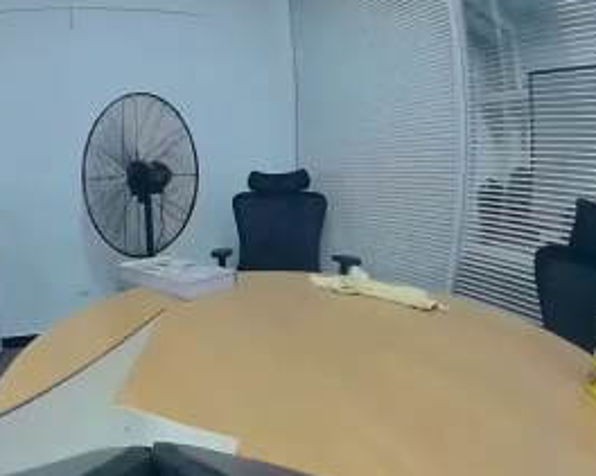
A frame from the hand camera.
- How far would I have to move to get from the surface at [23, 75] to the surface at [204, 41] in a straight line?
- about 1150 mm
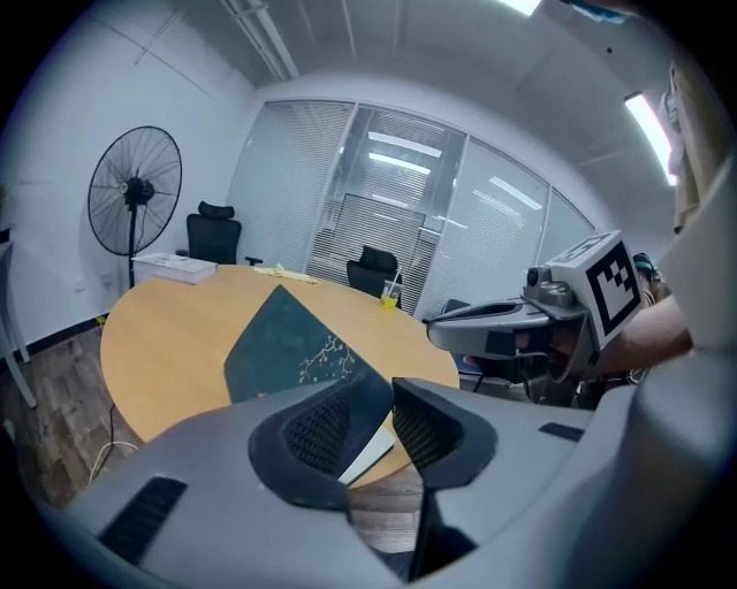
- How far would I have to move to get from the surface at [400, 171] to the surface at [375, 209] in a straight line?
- about 414 mm
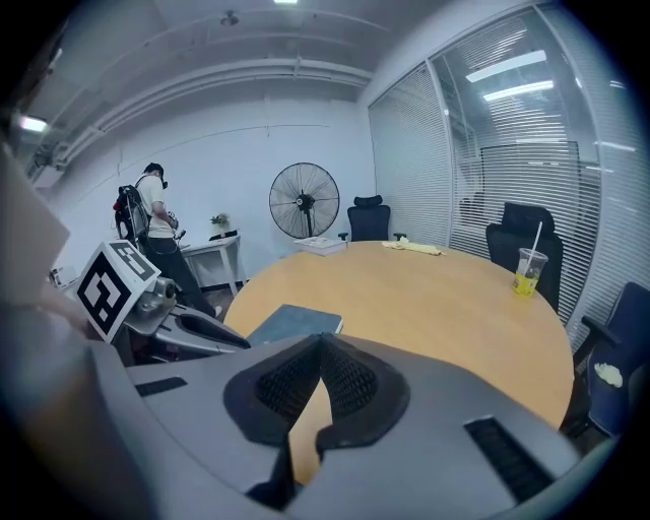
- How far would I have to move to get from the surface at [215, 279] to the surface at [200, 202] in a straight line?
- about 1101 mm
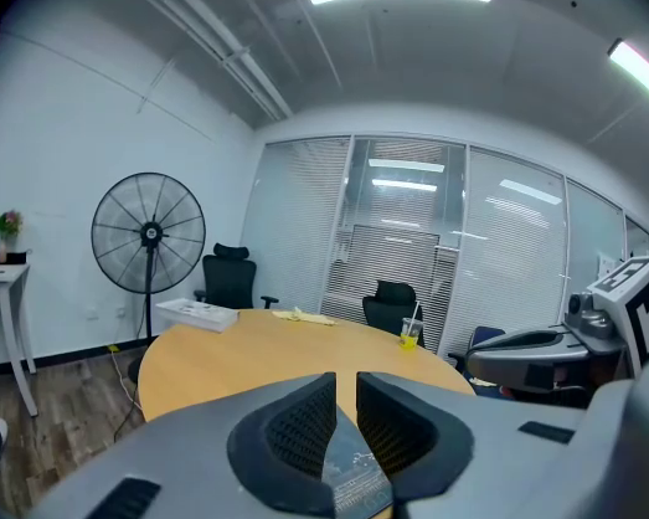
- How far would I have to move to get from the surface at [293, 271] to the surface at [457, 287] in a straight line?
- about 1439 mm
